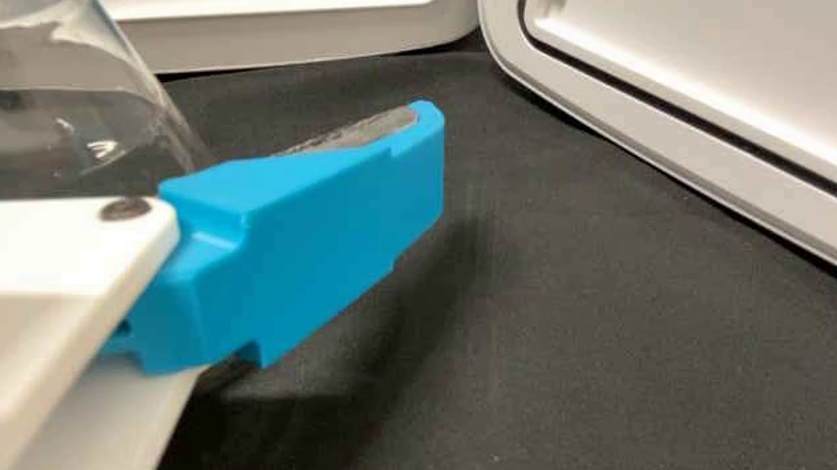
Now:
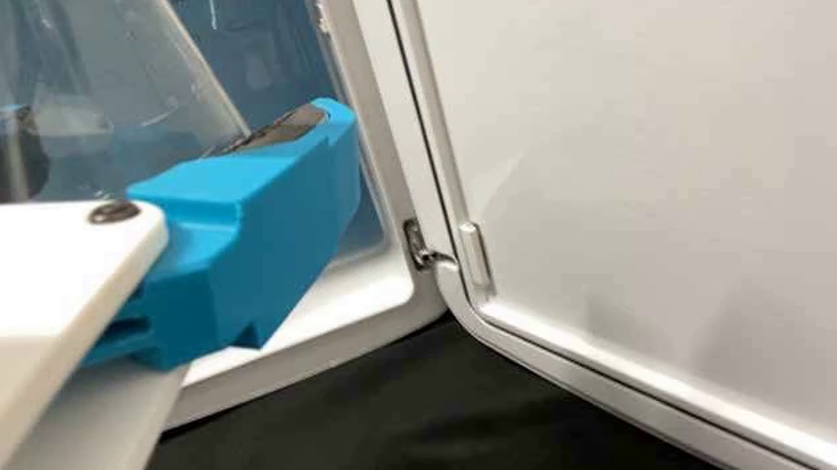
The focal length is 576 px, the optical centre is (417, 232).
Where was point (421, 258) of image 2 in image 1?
out of view
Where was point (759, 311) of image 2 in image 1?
out of view
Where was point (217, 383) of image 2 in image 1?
[163, 31]
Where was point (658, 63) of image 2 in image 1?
out of view
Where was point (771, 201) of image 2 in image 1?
out of view
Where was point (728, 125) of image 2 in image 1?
out of view
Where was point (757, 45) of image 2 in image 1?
out of view
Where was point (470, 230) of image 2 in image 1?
out of view
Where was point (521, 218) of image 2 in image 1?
out of view
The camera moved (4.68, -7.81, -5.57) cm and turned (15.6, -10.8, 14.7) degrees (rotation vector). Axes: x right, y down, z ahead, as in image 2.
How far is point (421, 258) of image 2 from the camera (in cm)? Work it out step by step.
In image 1: out of view, so can't triangulate
Depth ≈ 32.2 cm
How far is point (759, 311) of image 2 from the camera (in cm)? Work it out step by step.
In image 1: out of view, so can't triangulate
Depth ≈ 18.6 cm
